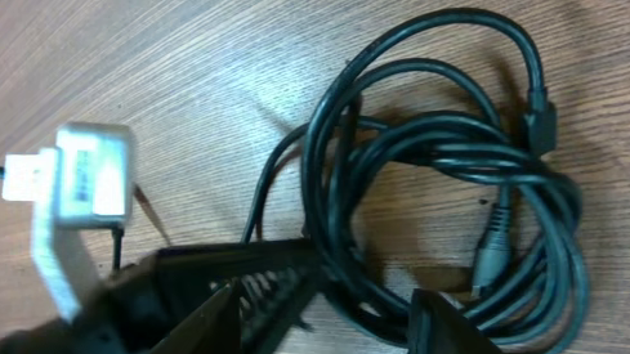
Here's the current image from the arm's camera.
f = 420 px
- Left or right: which way must the jaws travel to line up with the connector located at (494, 251)?
- right
